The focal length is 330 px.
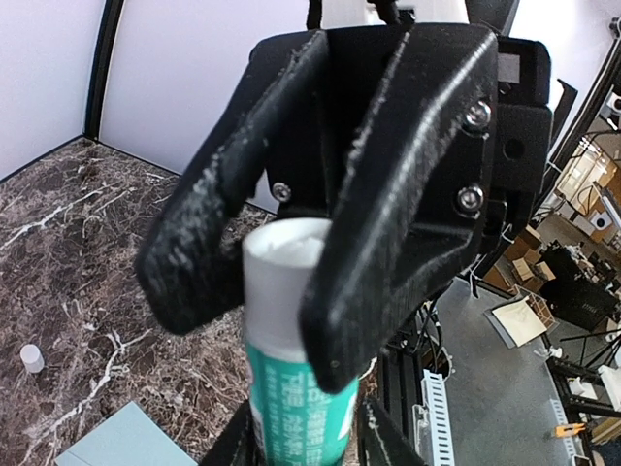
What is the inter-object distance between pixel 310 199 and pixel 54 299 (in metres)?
0.398

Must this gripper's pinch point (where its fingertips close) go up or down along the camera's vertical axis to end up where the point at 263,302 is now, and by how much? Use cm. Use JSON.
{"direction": "up", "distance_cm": 4.4}

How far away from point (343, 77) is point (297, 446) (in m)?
0.094

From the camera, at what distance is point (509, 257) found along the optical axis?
119.10 inches

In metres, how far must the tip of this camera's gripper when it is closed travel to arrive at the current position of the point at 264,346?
0.054

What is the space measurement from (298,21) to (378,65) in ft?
1.855

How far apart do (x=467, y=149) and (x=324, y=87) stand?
1.60 inches

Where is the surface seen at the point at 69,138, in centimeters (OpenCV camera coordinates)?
(-53.9, -22.2, 61.9)

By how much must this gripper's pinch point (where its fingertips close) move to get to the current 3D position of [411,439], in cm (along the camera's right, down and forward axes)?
(14.2, 21.6, 27.5)

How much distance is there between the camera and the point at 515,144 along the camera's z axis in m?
0.082

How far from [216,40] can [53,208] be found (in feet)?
1.412

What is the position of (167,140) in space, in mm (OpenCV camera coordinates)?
(-305, -213, 691)

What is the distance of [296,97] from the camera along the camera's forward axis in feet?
0.230

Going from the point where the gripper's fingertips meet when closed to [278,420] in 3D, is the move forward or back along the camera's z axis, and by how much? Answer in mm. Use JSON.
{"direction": "back", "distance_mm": 34}

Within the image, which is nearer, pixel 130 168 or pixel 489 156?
pixel 489 156

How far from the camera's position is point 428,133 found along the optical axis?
4.4 cm

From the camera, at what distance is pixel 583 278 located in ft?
7.861

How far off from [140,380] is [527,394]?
67.7 centimetres

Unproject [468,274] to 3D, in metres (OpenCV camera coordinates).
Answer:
(0.416, 0.099, 0.764)

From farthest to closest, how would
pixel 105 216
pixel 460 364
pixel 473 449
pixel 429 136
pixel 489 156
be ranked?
1. pixel 460 364
2. pixel 105 216
3. pixel 473 449
4. pixel 489 156
5. pixel 429 136

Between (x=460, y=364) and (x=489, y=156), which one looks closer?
(x=489, y=156)

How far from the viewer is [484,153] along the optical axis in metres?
0.069

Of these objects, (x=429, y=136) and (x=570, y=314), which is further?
(x=570, y=314)

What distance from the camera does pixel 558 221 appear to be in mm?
3799

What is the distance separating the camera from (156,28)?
1.828 feet

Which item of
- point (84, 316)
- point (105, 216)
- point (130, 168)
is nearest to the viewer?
point (84, 316)

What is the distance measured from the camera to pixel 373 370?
44.6 cm
